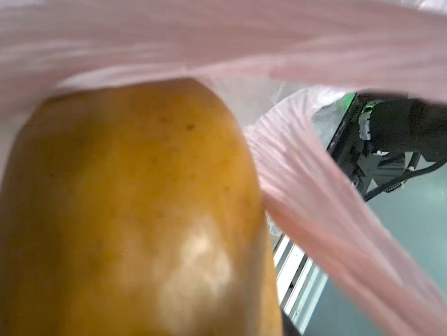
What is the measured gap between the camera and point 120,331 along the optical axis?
56mm

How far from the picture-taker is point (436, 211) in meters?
0.60

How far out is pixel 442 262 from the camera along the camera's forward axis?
616 millimetres

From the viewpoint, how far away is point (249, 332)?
6.8 centimetres

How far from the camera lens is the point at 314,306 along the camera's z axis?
1.413ft

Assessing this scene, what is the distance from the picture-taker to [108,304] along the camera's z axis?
2.21 inches

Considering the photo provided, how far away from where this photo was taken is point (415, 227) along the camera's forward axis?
1.849 feet

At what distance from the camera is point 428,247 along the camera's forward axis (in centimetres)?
58.7

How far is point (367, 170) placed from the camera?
468 millimetres
